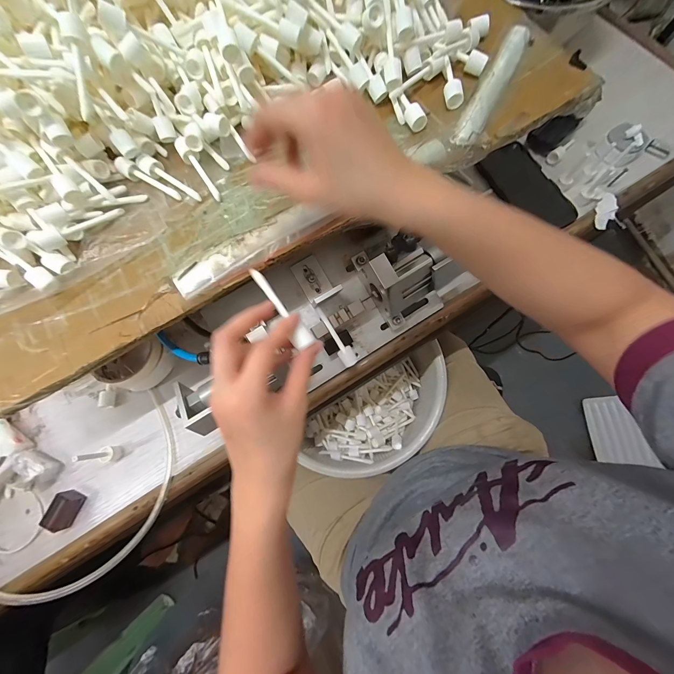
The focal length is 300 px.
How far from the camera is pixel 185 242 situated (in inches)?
12.41

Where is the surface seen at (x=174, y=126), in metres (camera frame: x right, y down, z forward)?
(-0.181, -0.234, 0.338)

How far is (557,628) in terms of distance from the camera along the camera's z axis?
0.165 metres

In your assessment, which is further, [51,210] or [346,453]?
[346,453]

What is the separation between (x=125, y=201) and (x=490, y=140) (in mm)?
399

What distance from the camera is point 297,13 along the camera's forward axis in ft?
0.993

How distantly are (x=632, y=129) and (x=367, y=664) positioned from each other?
0.748 metres

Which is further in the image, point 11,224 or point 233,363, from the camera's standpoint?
point 11,224

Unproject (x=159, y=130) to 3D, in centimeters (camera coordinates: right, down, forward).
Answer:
(-19.5, -22.6, 33.2)

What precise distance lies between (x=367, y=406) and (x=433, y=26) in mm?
559

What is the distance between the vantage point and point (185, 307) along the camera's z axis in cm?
29.6

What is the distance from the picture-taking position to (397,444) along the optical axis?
558mm

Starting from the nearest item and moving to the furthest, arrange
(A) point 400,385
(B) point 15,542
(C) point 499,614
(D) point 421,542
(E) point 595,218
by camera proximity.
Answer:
(C) point 499,614 → (D) point 421,542 → (B) point 15,542 → (E) point 595,218 → (A) point 400,385

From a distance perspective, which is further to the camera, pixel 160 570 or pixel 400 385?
pixel 160 570

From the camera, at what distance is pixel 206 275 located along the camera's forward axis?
0.947ft

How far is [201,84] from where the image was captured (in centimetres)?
32.2

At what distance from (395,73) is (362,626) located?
1.674ft

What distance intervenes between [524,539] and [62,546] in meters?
0.513

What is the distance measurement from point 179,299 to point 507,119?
1.297 ft

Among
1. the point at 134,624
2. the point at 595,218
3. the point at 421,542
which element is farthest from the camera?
the point at 134,624

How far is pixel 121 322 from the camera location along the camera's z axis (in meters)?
0.298

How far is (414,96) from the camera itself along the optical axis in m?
0.353

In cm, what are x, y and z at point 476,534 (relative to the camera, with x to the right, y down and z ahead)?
(10.4, 14.8, 22.6)
